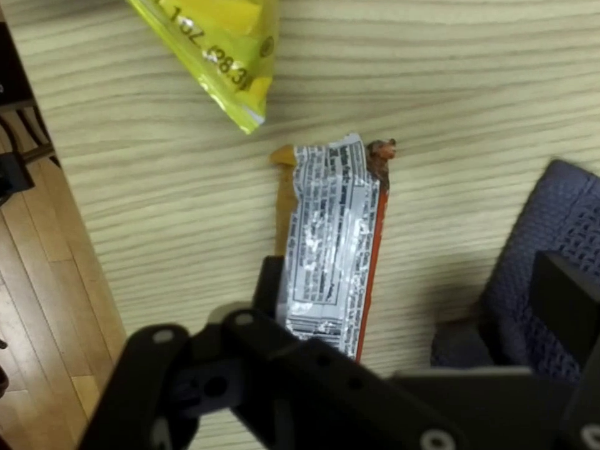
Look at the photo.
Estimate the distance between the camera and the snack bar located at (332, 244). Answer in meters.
The distance from the camera to the snack bar located at (332, 244) is 0.168 meters.
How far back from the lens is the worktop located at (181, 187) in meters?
From where the picture was taken, the worktop located at (181, 187) is about 0.194 meters away.
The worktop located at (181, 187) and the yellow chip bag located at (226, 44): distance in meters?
The estimated distance from the yellow chip bag located at (226, 44) to the worktop located at (181, 187) is 0.079 meters.
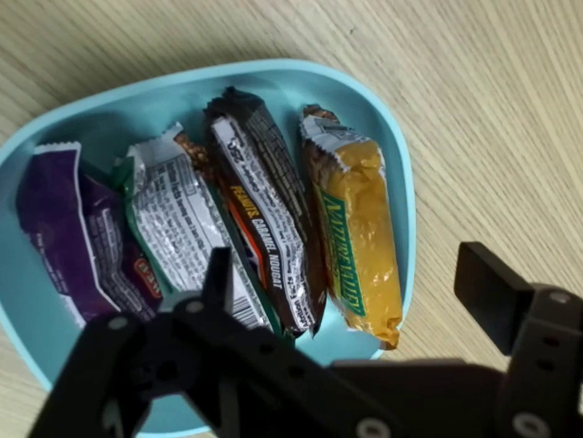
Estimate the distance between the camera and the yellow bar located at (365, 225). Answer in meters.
The distance from the camera to the yellow bar located at (365, 225) is 0.188 meters.
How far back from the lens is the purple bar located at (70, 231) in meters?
From where the picture was taken, the purple bar located at (70, 231) is about 0.165 meters away.
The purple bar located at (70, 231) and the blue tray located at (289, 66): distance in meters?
The estimated distance from the blue tray located at (289, 66) to the purple bar located at (70, 231) is 0.105 meters.
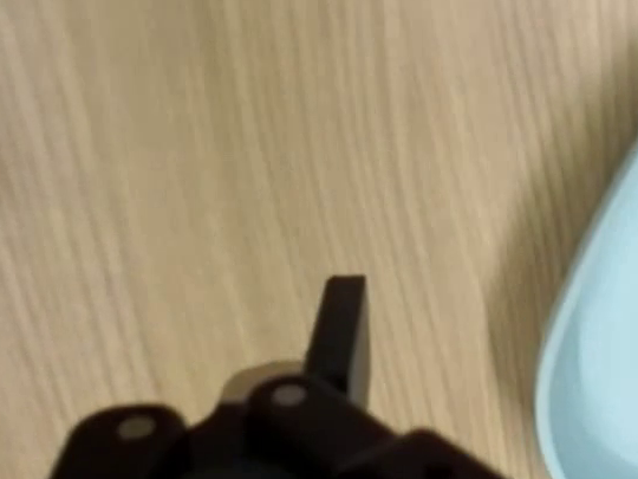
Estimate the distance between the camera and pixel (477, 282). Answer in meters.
The distance from the camera to pixel (477, 282) is 0.257 meters.
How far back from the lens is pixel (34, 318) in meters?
From where the picture was taken, pixel (34, 318) is about 0.264 meters away.
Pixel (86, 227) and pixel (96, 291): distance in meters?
The estimated distance from pixel (96, 291) to pixel (86, 227) is 0.019 meters.
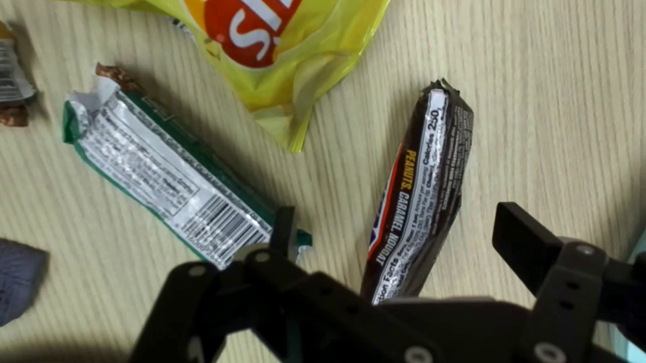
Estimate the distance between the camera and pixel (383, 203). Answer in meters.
The distance from the camera to pixel (383, 203) is 0.176 meters.
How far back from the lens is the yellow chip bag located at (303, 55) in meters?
From where the picture was taken, the yellow chip bag located at (303, 55) is about 0.144 meters away.
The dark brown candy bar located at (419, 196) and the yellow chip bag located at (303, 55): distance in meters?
The estimated distance from the yellow chip bag located at (303, 55) to the dark brown candy bar located at (419, 196) is 0.078 meters.
